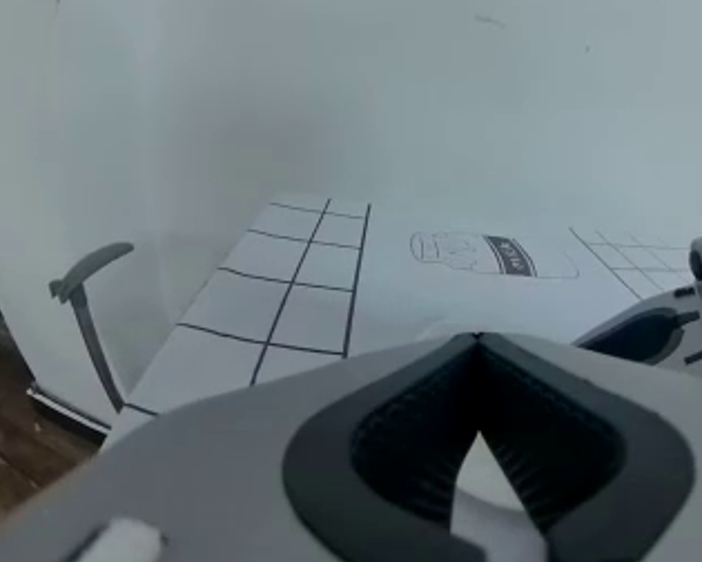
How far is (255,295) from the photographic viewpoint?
278 millimetres

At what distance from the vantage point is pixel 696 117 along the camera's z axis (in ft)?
1.090

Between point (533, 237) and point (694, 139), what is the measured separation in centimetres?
41.1

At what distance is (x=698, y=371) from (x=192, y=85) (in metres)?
0.685

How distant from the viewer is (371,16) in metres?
0.392

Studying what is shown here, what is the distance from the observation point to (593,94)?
0.370 meters

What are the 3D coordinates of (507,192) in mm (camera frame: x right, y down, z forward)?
(251, -138, 499)

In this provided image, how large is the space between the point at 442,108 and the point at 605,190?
0.331 m

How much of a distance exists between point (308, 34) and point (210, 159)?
0.271m

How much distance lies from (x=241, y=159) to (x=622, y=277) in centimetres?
59.8

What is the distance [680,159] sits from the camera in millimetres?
386

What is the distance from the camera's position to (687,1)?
0.226 metres

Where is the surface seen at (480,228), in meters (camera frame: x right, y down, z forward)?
(0.162, -0.063, 0.409)

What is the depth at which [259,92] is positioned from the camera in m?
0.494

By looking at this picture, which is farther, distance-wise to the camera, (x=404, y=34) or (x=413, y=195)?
(x=413, y=195)

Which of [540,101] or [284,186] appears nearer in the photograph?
[540,101]

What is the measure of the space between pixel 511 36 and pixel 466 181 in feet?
0.797

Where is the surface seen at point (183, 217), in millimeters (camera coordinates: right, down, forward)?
(-321, -104, 658)

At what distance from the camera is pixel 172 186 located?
62.6 centimetres

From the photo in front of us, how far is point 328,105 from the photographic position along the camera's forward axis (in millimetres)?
482

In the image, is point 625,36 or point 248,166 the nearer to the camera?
point 625,36
